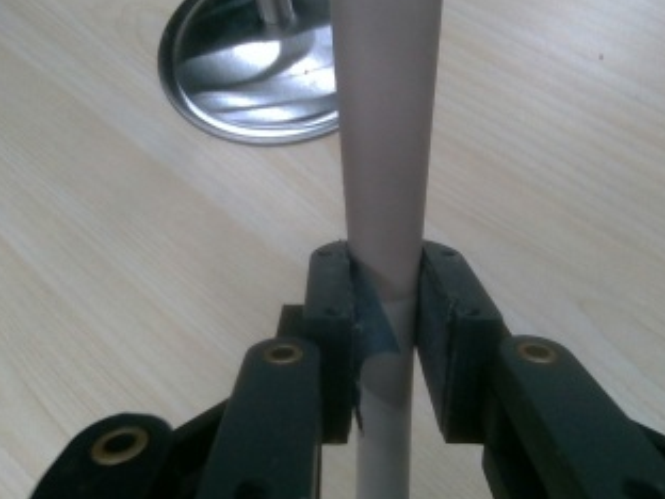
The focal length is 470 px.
Looking at this photo, would you say the spot at pixel [276, 90] is nearer to the camera than the spot at pixel [177, 453]? No.
am i right that the spot at pixel [316, 30] is further from camera than the spot at pixel [546, 389] Yes.
Depth of the spot at pixel [570, 265] from the viewer? 21.2 cm.
Please tell me the depth of the spot at pixel [646, 107] as seen from the camera. 24.3 cm.
Estimate depth: the spot at pixel [90, 361]. 21.4 cm.
Can you measure the spot at pixel [177, 453] to the spot at pixel [546, 389]? 5.0 cm.
